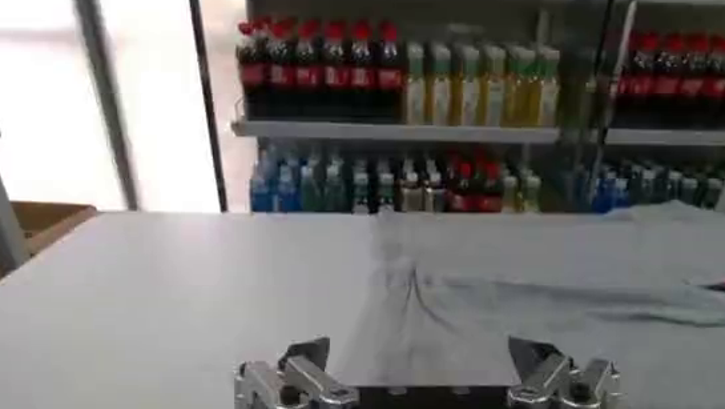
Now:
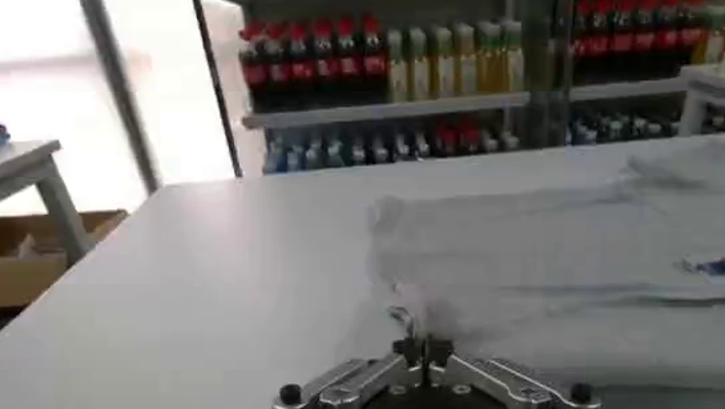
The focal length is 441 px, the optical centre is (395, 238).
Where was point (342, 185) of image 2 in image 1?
[347, 244]
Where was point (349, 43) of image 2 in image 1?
[363, 51]
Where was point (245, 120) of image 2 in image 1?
[235, 126]
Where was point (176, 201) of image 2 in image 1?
[107, 243]
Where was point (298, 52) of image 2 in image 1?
[304, 55]
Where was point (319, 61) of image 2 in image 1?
[328, 68]
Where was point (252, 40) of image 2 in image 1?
[252, 35]
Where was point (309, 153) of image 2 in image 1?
[305, 170]
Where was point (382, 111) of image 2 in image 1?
[393, 132]
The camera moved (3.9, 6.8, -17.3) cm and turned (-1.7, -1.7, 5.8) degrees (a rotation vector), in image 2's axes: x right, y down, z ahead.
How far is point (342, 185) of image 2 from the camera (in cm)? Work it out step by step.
Same point in image 1: (347, 244)
Lens distortion: small
Without the rotation = (347, 244) rotated by (1.7, 1.7, -5.8) degrees = (360, 235)
Parallax in y = 235 - 185 = 50 px
Pixels from centre = 235 - 238 = -3 px
Depth = (focal length * move down - pixels from centre * move ahead) / parallax = (441 * 6.8 - (-3) * (-17.3)) / 50 = (2998.8 - 51.9) / 50 = 2946.9 / 50 = 58.9 cm
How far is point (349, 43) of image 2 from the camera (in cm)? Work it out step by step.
Same point in image 1: (363, 51)
Lens distortion: small
Without the rotation = (363, 51) rotated by (1.7, 1.7, -5.8) degrees = (356, 39)
Parallax in x = 356 - 349 = 7 px, too small to triangulate
Estimated depth: about 129.1 cm
